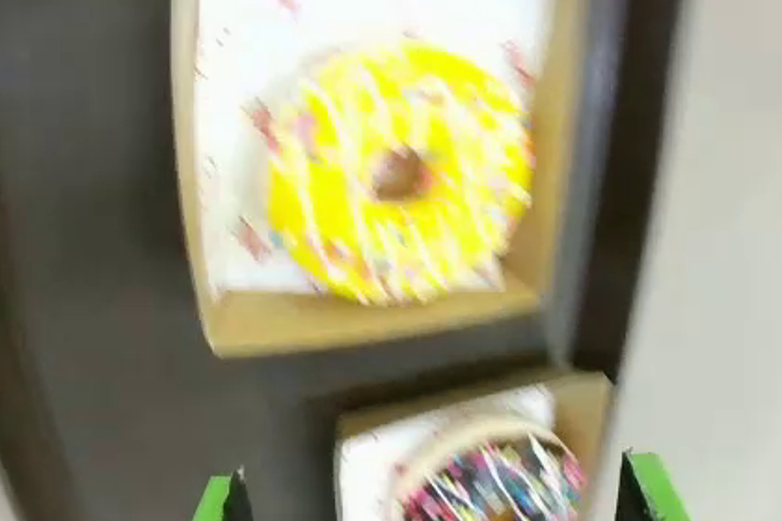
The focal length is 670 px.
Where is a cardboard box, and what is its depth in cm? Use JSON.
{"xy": [246, 324], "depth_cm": 23.3}
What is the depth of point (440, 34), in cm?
23.9
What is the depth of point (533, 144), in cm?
25.3
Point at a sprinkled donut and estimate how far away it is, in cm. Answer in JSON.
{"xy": [486, 516], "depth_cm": 30.4}
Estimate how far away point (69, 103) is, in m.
0.20
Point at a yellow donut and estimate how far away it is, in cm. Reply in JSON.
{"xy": [403, 157], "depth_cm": 22.4}
